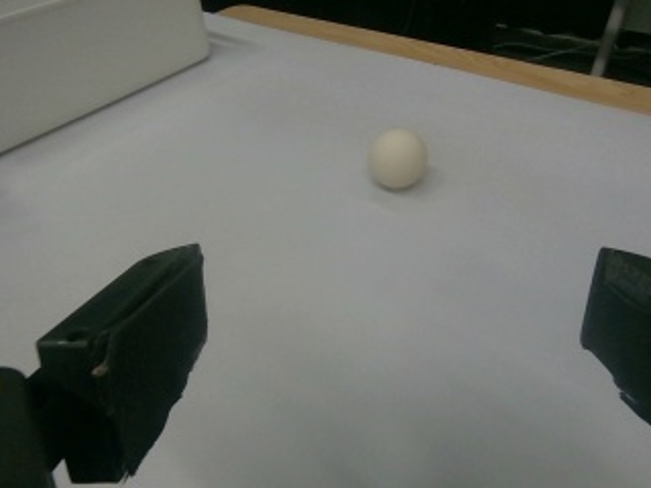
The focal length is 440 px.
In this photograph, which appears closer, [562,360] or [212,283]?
[562,360]

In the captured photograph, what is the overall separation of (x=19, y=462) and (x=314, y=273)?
213mm

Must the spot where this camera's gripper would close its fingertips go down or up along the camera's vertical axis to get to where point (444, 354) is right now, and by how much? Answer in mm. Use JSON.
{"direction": "down", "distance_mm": 48}

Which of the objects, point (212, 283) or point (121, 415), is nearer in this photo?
point (121, 415)

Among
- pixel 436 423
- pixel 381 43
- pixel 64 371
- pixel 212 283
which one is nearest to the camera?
pixel 64 371

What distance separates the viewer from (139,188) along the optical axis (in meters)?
0.334

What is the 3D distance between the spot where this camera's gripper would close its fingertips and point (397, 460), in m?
0.111

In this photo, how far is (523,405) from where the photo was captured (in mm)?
192

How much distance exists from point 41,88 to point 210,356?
0.977 feet

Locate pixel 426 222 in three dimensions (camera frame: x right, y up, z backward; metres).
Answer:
(0.065, 0.014, -0.282)

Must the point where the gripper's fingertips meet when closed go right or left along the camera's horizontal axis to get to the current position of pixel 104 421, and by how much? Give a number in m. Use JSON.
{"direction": "left", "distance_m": 0.045}

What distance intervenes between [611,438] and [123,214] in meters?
0.311

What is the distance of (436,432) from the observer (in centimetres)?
18.8

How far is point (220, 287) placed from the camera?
259mm

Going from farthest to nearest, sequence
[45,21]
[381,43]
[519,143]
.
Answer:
[381,43]
[45,21]
[519,143]

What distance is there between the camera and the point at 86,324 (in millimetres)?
64

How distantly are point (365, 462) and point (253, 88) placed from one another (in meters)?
0.363

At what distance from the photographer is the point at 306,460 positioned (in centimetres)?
18.6

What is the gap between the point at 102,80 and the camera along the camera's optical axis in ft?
1.354

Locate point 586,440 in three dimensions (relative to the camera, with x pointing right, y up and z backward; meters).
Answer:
(0.110, -0.083, -0.179)

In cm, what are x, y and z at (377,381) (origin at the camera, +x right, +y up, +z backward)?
(2.5, -6.5, -20.8)

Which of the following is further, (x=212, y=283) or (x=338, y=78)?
(x=338, y=78)

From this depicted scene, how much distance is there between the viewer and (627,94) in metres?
0.414

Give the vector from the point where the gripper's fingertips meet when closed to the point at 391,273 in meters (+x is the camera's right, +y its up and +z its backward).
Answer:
(0.024, -0.011, -0.143)

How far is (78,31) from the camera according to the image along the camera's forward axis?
379mm

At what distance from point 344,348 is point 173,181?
19.4 centimetres

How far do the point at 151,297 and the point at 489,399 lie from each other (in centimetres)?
17.2
